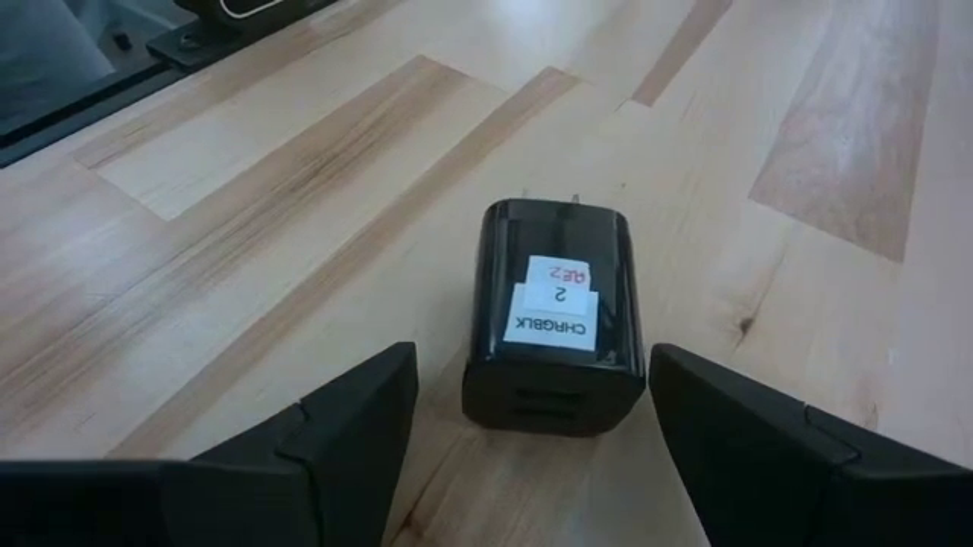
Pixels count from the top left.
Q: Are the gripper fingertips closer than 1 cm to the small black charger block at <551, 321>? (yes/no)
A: No.
